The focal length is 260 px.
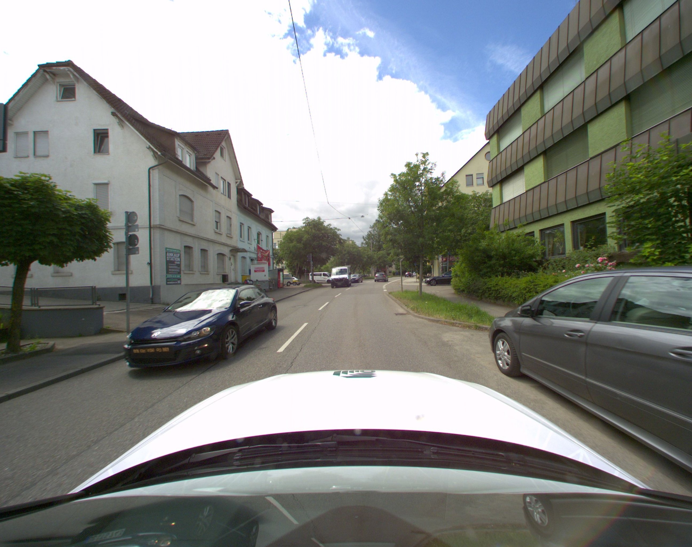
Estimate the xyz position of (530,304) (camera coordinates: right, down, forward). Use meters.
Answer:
(2.43, 0.44, 3.51)

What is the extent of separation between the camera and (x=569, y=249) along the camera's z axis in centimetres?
1025

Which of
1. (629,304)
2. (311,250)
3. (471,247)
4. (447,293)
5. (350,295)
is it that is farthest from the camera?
(311,250)

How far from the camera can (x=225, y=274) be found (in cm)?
1993

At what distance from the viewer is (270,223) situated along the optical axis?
29.9 m

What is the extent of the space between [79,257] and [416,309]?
10.3 meters

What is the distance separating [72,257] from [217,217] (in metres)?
13.5

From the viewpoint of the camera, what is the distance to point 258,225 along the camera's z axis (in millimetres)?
27680

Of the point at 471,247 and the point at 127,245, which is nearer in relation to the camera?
the point at 127,245

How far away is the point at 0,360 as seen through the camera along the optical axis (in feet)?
16.4

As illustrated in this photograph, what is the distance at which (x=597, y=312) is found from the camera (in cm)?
239

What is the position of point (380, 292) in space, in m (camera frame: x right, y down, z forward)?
(2.17, 1.54, 19.34)

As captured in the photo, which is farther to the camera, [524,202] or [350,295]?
[350,295]

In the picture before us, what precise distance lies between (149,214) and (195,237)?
3.32 meters

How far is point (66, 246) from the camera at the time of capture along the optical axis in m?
5.95

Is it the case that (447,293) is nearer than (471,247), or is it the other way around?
(471,247)

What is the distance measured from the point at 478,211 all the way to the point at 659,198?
23.8 metres

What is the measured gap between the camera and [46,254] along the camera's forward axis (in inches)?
238

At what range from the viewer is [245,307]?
235 inches

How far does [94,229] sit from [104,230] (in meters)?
0.19

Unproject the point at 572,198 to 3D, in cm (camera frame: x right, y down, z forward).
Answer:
(842, -276, 983)

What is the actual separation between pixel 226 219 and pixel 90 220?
594 inches

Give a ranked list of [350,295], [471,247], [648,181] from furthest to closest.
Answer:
[350,295], [471,247], [648,181]
